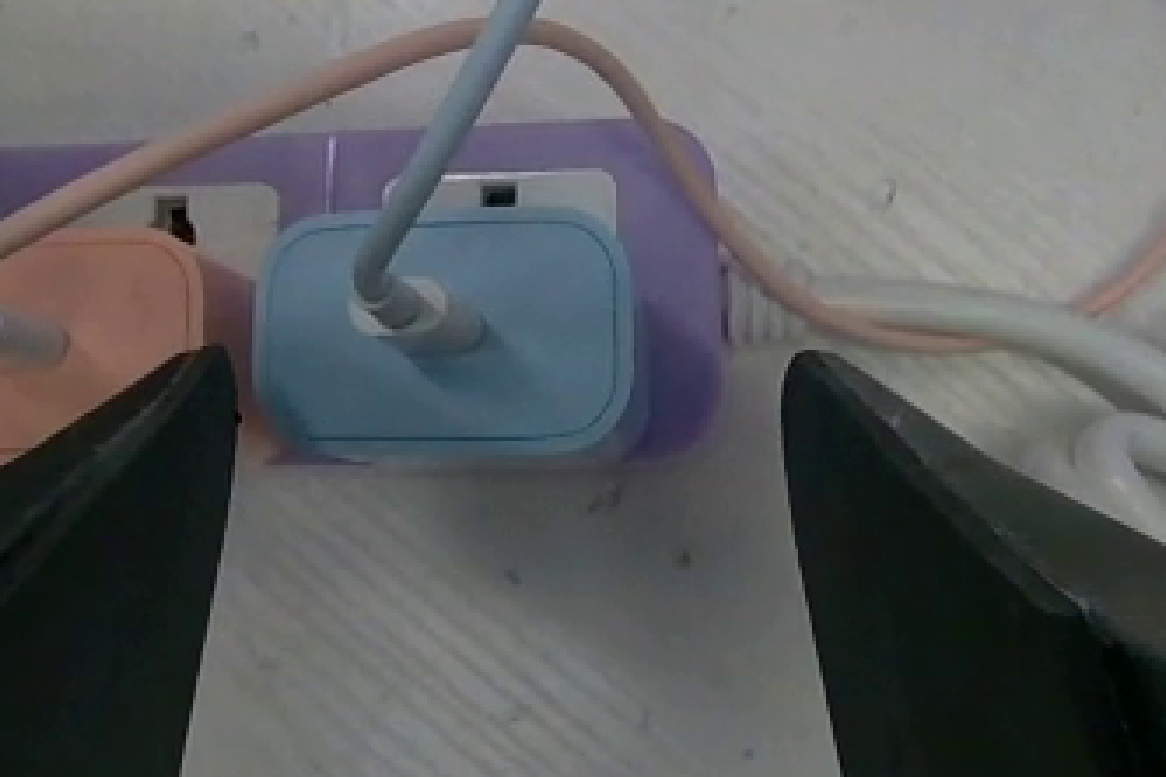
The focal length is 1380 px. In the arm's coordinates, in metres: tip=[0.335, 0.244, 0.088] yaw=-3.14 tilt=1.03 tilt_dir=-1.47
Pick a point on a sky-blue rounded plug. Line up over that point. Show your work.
Sky-blue rounded plug: at (449, 362)
Spot straight below the gripper: (505, 387)
Gap right in the image ≈ -0.004 m
Gap up in the image ≈ 0.002 m
Image right, in the arm's axes = (cos(yaw), sin(yaw)) = (cos(-3.14), sin(-3.14)) = (-1.000, -0.002)
Image up, in the arm's axes = (-sin(yaw), cos(yaw)) = (0.002, -1.000)
Move = gap right * image right + gap up * image up = -0.004 * (-1.000, -0.002) + 0.002 * (0.002, -1.000) = (0.004, -0.002) m
Target = tip + move = (0.335, 0.244) + (0.004, -0.002) = (0.339, 0.242) m
Distance to move = sqrt(0.004^2 + (-0.002)^2) = 0.004 m
Already lined up (within 0.02 m)? 0.004 < 0.02, so yes
